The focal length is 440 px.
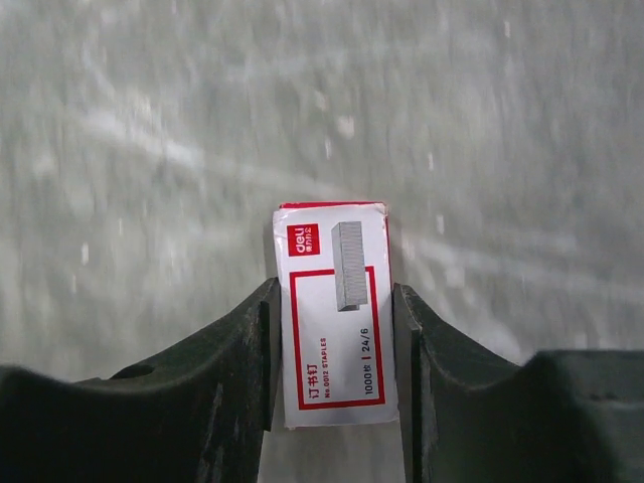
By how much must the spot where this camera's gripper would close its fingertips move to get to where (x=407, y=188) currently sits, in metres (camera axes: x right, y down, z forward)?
(0.024, -0.037, 0.007)

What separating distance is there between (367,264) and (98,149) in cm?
10.4

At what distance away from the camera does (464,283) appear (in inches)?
6.08

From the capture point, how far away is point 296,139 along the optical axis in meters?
0.158

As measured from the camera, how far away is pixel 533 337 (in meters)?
0.153

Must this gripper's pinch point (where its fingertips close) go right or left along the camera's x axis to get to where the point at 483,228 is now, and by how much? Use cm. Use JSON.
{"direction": "right", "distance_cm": 5.2}

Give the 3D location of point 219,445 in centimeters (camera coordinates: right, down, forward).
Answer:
(-2.0, 4.0, 8.7)

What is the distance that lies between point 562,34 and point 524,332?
11.3 cm

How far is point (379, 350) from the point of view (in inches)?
5.44

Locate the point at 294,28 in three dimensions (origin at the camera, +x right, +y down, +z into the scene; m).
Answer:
(-0.010, -0.078, 0.160)

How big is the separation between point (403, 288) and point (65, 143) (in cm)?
12.8

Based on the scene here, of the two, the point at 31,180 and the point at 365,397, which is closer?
the point at 365,397

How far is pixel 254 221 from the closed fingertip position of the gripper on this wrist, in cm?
4.0

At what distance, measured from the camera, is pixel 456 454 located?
6.6cm

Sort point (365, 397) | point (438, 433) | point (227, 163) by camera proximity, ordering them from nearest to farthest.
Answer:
1. point (438, 433)
2. point (365, 397)
3. point (227, 163)

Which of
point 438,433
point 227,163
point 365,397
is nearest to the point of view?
point 438,433

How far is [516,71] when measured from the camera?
15.7 centimetres

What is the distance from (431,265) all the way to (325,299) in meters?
0.042

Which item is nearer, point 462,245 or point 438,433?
point 438,433

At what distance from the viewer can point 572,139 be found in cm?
15.5

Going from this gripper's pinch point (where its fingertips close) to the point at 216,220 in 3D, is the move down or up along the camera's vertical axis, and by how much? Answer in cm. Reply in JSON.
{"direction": "up", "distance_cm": 2.5}

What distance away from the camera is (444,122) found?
0.515ft

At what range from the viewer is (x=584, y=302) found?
0.153 m

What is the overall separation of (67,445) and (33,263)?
13.4cm

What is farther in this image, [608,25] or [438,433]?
[608,25]

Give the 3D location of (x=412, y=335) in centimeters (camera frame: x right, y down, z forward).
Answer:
(2.2, 2.3, 10.5)

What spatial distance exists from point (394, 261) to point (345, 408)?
5.2cm
